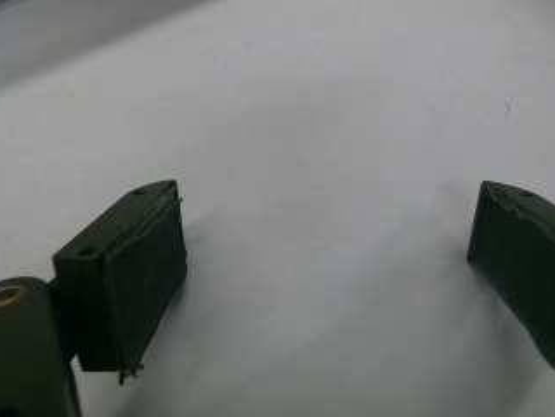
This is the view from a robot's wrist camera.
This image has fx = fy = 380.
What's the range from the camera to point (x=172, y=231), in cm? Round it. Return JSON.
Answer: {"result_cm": 9}
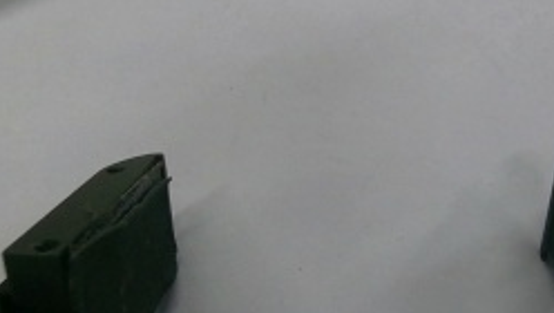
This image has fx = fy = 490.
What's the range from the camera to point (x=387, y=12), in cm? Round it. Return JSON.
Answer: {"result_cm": 14}
